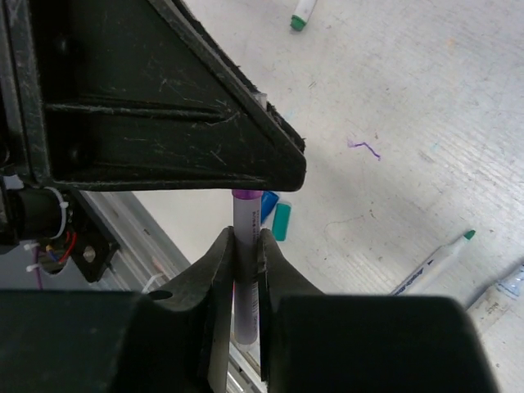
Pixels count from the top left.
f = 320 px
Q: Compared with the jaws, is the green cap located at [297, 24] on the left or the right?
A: right
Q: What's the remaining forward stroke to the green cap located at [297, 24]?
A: 18.8 centimetres
